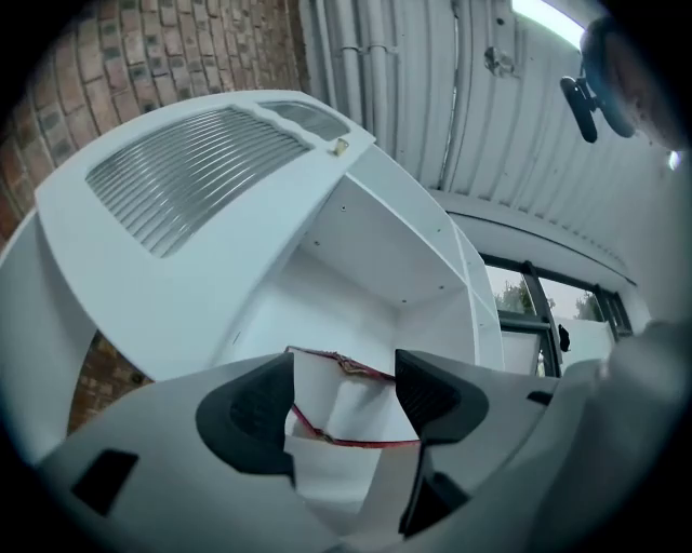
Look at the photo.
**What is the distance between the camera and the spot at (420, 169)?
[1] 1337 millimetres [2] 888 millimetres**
1

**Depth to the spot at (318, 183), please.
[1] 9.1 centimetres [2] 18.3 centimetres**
2

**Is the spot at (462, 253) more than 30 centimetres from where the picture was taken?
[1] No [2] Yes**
2

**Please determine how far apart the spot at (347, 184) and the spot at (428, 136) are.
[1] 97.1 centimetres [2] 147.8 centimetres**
2

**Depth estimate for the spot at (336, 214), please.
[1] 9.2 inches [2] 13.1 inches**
2

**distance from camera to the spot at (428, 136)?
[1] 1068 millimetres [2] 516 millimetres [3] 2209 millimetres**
1

